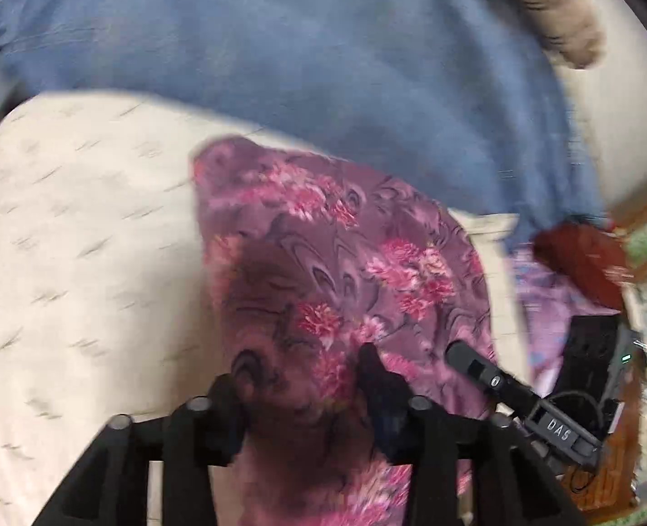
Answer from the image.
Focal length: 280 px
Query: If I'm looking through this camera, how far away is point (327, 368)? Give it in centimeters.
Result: From the lens, point (327, 368) is about 11.0cm away.
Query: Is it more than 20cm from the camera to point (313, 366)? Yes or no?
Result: No
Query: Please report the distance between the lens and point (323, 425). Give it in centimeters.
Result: Point (323, 425) sits 10.1cm from the camera.
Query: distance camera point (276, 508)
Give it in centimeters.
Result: The camera sees point (276, 508) at a depth of 8.1cm.
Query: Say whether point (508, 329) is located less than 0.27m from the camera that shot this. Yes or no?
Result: No
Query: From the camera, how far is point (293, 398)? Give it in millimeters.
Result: From where the picture was taken, point (293, 398) is about 102mm away.
